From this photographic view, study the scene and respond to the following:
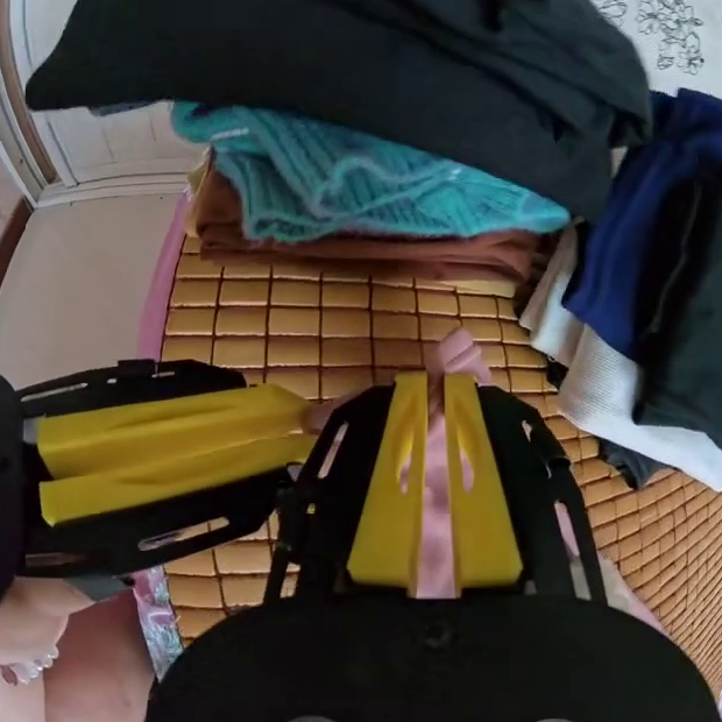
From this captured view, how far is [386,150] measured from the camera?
16.4cm

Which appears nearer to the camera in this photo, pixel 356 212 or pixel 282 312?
pixel 356 212

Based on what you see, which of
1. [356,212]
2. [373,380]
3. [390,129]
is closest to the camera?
[390,129]

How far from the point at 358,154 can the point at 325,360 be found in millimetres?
166

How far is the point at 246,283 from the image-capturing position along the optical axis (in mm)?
286

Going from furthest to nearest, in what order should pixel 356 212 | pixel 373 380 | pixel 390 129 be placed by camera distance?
pixel 373 380, pixel 356 212, pixel 390 129

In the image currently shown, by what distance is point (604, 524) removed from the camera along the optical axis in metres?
0.264

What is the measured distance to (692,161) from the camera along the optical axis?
0.136m

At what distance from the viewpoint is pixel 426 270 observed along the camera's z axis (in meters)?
0.289

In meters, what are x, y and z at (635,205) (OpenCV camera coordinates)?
(0.204, -0.127, 0.175)

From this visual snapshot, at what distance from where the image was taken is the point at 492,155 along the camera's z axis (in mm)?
146

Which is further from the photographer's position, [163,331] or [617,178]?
[163,331]

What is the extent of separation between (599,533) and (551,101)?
0.397 metres

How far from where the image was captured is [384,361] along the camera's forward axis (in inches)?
11.24

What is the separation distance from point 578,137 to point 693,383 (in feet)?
0.624

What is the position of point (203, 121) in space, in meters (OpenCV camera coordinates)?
(-0.109, -0.149, 0.168)

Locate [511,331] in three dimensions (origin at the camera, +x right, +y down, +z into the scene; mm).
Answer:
(158, -33, 317)

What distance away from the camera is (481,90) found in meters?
0.125

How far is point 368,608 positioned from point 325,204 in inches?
7.04

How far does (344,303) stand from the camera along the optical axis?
0.972 feet

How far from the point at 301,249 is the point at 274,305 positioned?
0.056 m

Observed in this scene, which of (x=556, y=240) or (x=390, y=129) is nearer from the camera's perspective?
(x=390, y=129)

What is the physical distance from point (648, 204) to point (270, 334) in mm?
329
